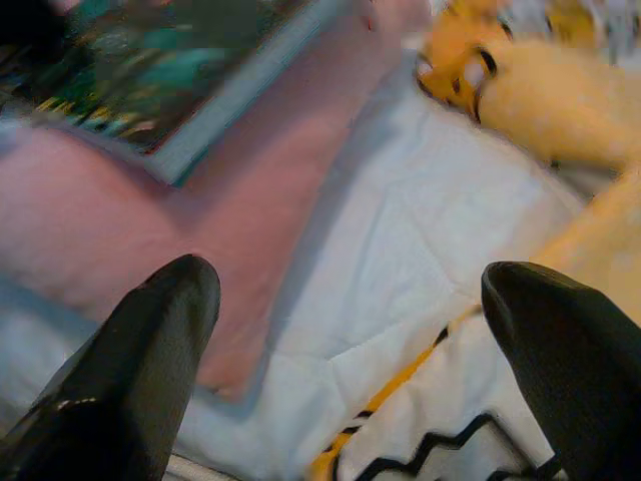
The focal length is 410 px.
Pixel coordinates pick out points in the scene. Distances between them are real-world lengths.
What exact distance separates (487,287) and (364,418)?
0.135 meters

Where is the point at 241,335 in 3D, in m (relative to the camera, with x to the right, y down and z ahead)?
(-0.038, 0.047, 0.195)

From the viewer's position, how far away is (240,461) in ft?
0.701

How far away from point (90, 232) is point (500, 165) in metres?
0.281

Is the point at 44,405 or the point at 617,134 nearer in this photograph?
the point at 44,405

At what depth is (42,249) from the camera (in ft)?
0.528

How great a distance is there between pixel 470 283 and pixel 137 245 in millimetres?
182

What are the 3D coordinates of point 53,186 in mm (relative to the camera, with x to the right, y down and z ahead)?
(-104, -20, 157)

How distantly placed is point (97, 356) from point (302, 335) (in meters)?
0.177

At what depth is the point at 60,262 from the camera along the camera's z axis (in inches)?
6.39

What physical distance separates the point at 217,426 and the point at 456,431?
0.121 metres

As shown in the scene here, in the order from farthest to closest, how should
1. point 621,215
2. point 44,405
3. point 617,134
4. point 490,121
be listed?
point 490,121
point 617,134
point 621,215
point 44,405

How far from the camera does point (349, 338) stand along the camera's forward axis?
9.09 inches

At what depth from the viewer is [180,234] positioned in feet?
0.553

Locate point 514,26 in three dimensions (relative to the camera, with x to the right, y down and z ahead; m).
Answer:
(0.207, -0.224, 0.427)

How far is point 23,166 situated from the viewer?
15.9 centimetres

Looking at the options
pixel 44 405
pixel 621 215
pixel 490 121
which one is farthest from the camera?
pixel 490 121

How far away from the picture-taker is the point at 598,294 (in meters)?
0.075

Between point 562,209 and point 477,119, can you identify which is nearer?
point 562,209

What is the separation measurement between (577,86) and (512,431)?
0.820ft

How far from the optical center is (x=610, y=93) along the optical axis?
0.292 metres

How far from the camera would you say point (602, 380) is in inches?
2.52
